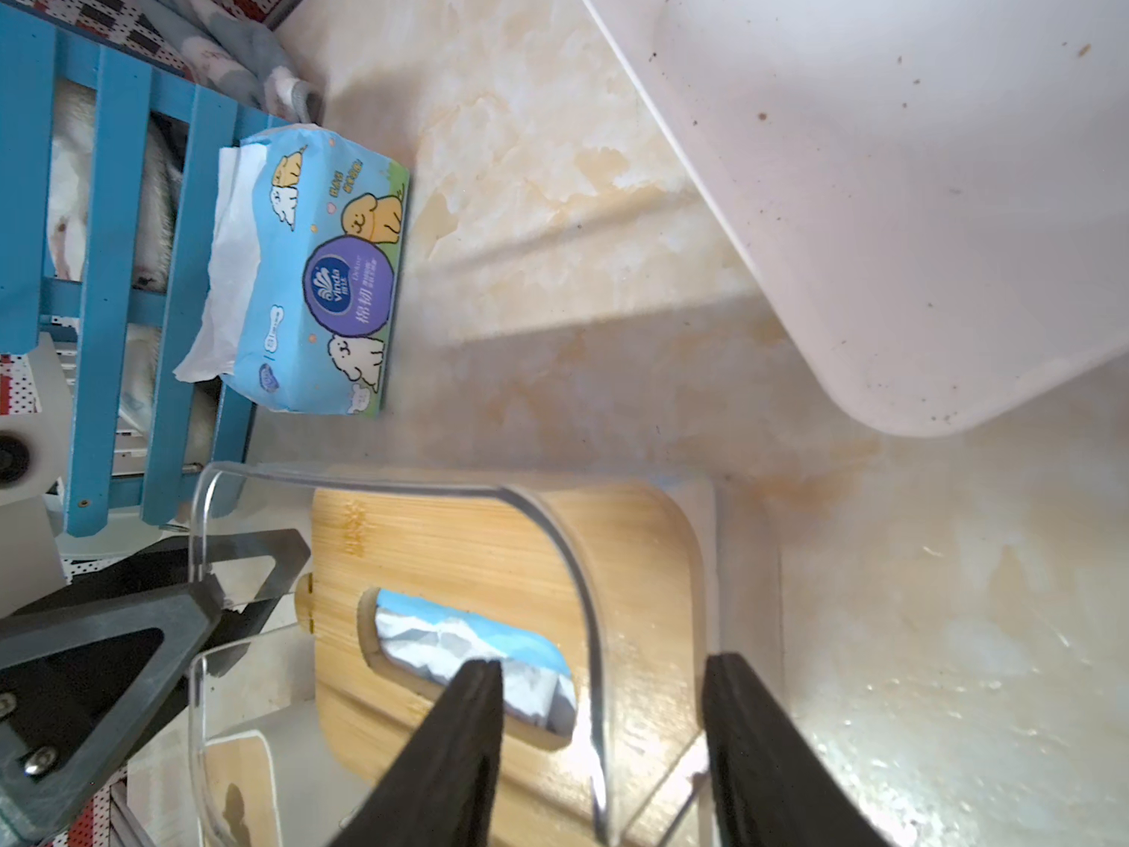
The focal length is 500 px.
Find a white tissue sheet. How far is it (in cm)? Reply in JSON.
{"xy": [235, 257], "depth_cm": 28.8}
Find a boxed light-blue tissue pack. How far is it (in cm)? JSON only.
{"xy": [295, 332], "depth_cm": 25.5}
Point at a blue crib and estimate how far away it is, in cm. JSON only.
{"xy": [1, 170], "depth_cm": 26.0}
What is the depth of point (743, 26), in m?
0.175
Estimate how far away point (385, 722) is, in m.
0.184
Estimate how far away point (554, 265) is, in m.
0.227
